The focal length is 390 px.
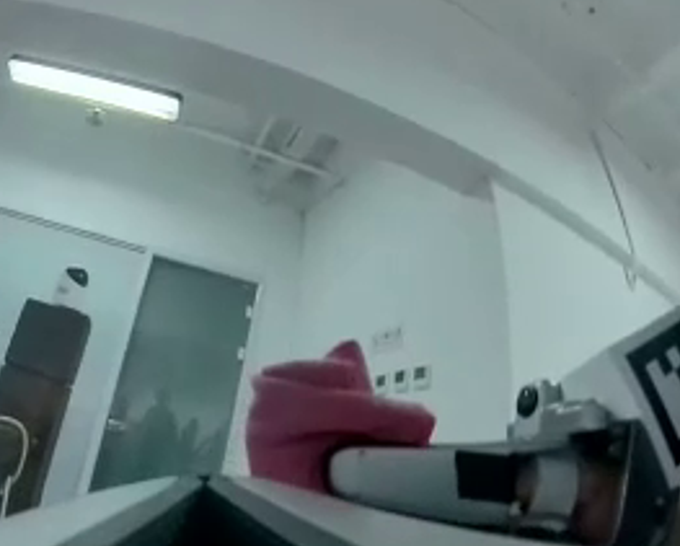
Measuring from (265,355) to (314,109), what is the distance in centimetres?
184.8

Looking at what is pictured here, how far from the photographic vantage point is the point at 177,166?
9.247 ft

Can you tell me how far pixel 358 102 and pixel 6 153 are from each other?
268.7cm

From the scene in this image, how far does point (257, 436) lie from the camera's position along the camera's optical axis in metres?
0.18

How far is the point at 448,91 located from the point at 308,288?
1.60 meters

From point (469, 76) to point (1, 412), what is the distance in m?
1.87

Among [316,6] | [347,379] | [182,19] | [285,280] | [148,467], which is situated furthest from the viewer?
[285,280]

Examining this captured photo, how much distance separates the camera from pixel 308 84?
1.11 metres

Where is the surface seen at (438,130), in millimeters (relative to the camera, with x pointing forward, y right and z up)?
(1286, 330, 454)

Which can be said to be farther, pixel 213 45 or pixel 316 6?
pixel 316 6

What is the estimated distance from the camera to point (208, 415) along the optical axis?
2.35 meters

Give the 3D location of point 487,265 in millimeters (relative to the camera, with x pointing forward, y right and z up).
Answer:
(1338, 487, 27)

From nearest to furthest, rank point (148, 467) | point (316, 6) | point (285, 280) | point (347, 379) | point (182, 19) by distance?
point (347, 379) → point (182, 19) → point (316, 6) → point (148, 467) → point (285, 280)

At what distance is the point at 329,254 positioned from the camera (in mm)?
2539

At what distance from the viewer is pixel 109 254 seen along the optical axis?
2327 millimetres

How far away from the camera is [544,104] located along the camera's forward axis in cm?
185.7

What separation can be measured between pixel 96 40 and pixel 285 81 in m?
0.58

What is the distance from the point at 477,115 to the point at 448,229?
43.4 centimetres

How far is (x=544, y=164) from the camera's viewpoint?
1.60m

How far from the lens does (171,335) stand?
2404 millimetres

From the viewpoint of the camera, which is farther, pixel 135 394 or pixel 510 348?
pixel 135 394

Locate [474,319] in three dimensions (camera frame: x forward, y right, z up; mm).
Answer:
(1319, 441, -147)
